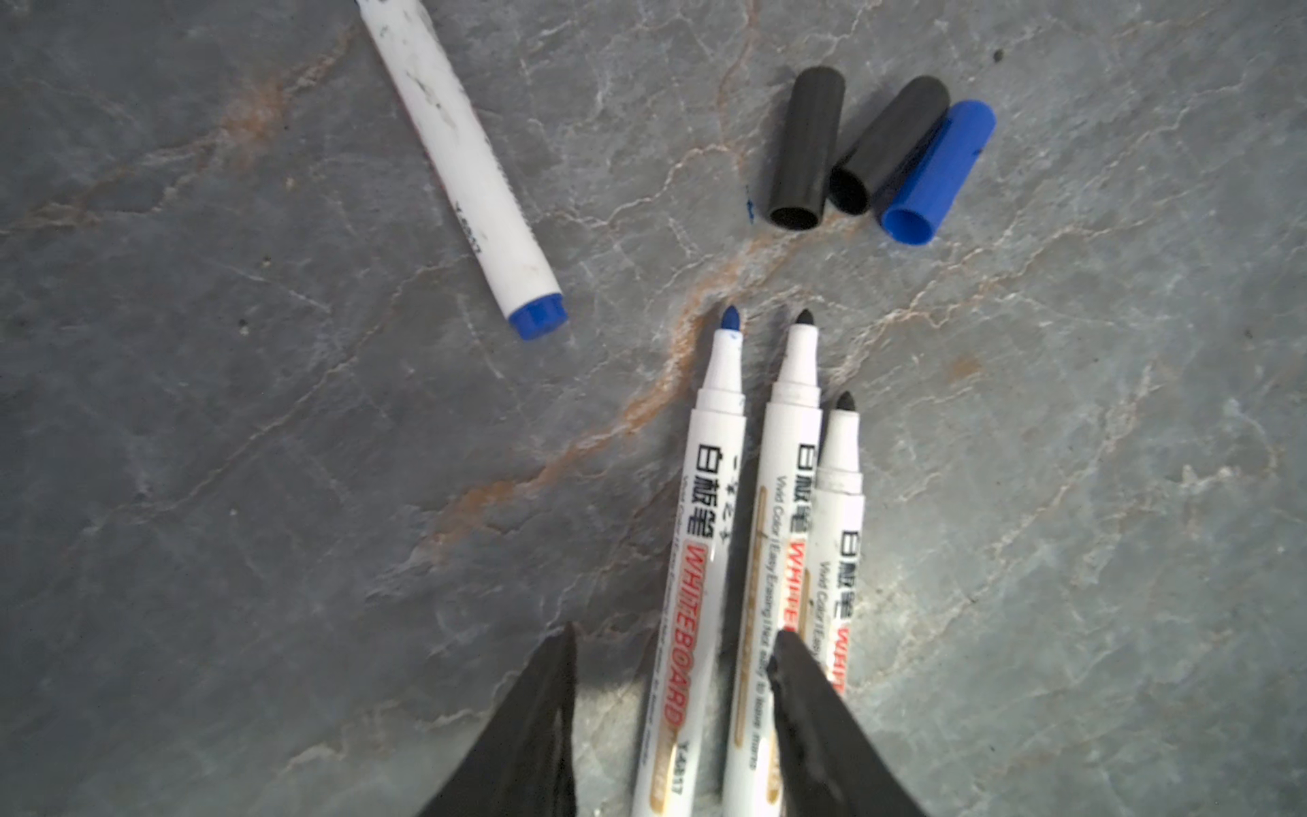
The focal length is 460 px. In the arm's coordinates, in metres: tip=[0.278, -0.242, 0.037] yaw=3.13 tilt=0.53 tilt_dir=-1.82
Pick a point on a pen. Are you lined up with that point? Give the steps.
Pen: pixel (715, 446)
Where the gripper would land: (644, 616)
Error right in the picture ≈ 0.016 m
Error up in the picture ≈ 0.042 m
Picture right, in the arm's axes = (cos(yaw), sin(yaw)) = (cos(3.13), sin(3.13)) = (-1.000, 0.012)
Picture up, in the arm's axes = (-sin(yaw), cos(yaw)) = (-0.012, -1.000)
Move = error right · picture right + error up · picture up = 0.016 · (-1.000, 0.012) + 0.042 · (-0.012, -1.000) = (-0.017, -0.042) m
Goal = tip + move = (0.278, -0.242) + (-0.017, -0.042) = (0.261, -0.284) m
Length of the move = √((-0.017)² + (-0.042)²) = 0.045 m
Lined up (within 0.02 m)? 0.045 ≥ 0.02, so no
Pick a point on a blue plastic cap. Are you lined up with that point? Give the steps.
Blue plastic cap: pixel (914, 216)
Where the gripper would land: (644, 616)
Error right in the picture ≈ 0.072 m
Error up in the picture ≈ 0.099 m
Picture right, in the arm's axes = (cos(yaw), sin(yaw)) = (cos(3.13), sin(3.13)) = (-1.000, 0.012)
Picture up, in the arm's axes = (-sin(yaw), cos(yaw)) = (-0.012, -1.000)
Move = error right · picture right + error up · picture up = 0.072 · (-1.000, 0.012) + 0.099 · (-0.012, -1.000) = (-0.073, -0.098) m
Goal = tip + move = (0.278, -0.242) + (-0.073, -0.098) = (0.205, -0.340) m
Length of the move = √((-0.073)² + (-0.098)²) = 0.122 m
Lined up (within 0.02 m)? 0.122 ≥ 0.02, so no
